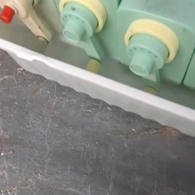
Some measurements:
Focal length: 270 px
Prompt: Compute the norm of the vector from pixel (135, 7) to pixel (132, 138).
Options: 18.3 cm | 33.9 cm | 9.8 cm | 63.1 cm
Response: 9.8 cm

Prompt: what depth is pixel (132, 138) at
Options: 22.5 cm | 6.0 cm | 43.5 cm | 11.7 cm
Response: 22.5 cm

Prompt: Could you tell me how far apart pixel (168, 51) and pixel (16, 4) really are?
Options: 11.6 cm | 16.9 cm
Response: 11.6 cm

